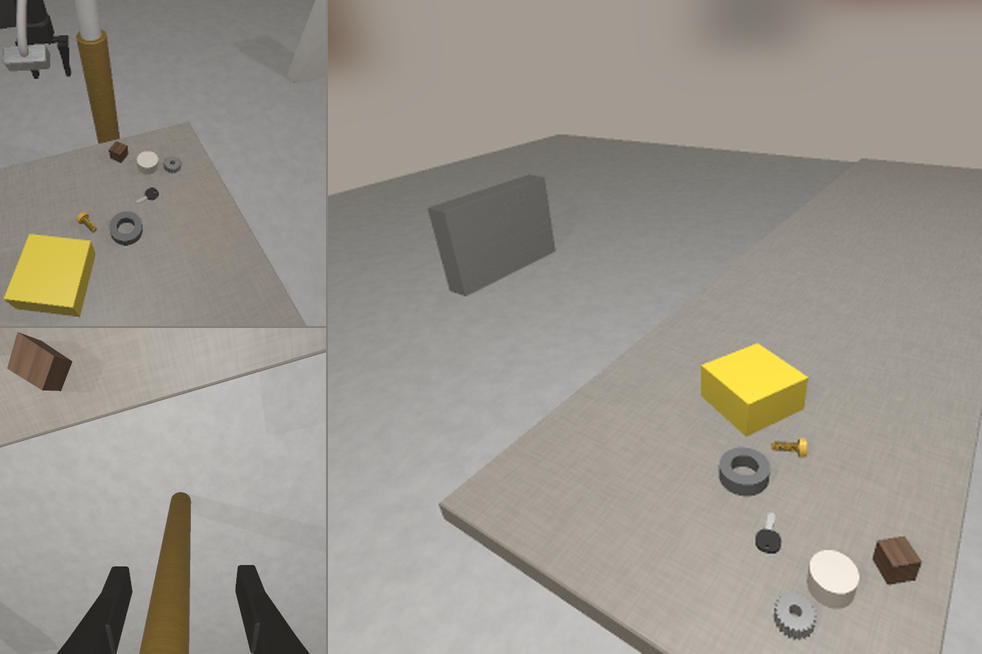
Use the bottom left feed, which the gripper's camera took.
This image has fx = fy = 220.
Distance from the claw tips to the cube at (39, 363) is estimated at 191 millimetres.
